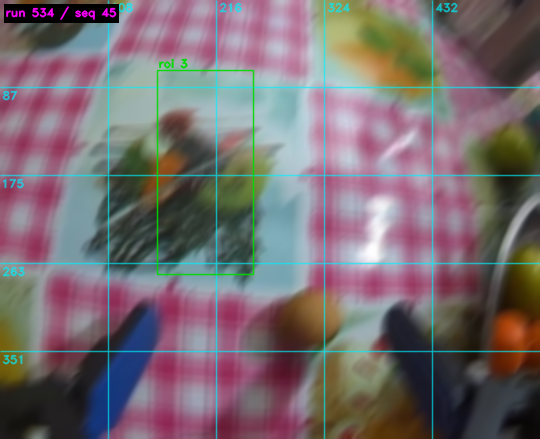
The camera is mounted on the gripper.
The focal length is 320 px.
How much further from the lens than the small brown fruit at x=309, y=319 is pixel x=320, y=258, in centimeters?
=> 3.2 cm
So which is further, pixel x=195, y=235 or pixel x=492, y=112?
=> Pixel x=492, y=112
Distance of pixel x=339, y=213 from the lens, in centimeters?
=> 16.1 cm
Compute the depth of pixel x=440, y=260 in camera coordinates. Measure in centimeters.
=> 17.0 cm
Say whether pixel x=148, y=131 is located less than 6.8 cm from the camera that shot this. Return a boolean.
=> False
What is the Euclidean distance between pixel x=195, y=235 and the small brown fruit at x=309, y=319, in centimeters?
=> 6.3 cm
